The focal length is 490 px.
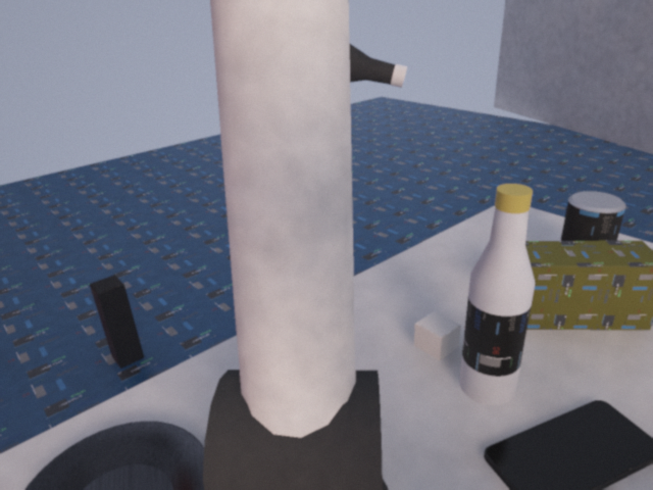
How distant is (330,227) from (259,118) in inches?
2.85

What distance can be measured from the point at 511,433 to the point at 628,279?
24.8cm

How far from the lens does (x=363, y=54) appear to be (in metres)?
0.708

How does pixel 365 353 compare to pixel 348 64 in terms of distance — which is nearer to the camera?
pixel 348 64

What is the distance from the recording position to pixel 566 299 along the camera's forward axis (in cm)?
60.5

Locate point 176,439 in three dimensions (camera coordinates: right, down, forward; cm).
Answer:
(-14.5, 18.8, 47.7)

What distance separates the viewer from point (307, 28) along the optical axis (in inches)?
10.11

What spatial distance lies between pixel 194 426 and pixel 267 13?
0.417 m

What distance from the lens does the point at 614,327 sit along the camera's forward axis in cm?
61.8

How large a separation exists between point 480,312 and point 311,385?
0.238 metres

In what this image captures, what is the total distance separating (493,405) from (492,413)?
1.2 cm

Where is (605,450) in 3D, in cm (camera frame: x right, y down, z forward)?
(25.7, 19.0, 45.5)

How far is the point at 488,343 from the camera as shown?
48.7 cm

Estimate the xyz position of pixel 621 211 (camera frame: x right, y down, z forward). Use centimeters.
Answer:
(41.1, -4.6, 68.7)

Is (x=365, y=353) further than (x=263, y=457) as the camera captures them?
Yes

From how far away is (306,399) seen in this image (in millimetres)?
305

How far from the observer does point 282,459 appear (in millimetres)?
308

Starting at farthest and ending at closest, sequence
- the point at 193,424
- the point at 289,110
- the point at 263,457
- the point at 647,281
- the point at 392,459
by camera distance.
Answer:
1. the point at 647,281
2. the point at 193,424
3. the point at 392,459
4. the point at 263,457
5. the point at 289,110

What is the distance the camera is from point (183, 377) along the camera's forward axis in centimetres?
58.1

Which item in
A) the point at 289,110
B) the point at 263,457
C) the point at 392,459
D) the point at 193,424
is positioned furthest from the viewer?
the point at 193,424

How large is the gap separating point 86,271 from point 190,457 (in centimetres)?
250.8

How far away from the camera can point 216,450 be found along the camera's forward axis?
12.26 inches

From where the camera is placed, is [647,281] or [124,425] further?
[647,281]
